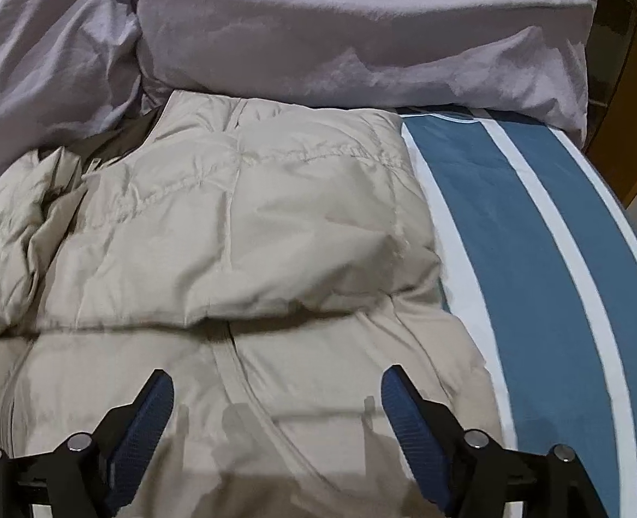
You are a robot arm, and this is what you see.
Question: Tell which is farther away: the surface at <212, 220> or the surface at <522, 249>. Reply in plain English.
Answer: Between the surface at <212, 220> and the surface at <522, 249>, the more distant from the lens is the surface at <522, 249>.

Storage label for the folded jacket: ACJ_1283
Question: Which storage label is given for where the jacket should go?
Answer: The jacket should go to the place labelled ACJ_1283.

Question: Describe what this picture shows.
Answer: A beige padded jacket lies partly folded on a bed with a striped sheet and greyish pillows, with two black gripper fingers with dark blue pads in the foreground.

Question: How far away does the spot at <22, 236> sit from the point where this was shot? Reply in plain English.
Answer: From where the picture was taken, the spot at <22, 236> is about 6.3 inches away.

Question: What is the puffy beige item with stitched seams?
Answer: A padded jacket

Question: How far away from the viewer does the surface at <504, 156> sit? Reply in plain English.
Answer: Relative to the camera, the surface at <504, 156> sits at a depth of 12.4 inches.

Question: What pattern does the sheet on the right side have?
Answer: It has wide blue stripes separated by narrower white ones.

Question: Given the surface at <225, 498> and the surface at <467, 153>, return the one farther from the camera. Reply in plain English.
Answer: As for the surface at <225, 498> and the surface at <467, 153>, the farther away is the surface at <467, 153>.

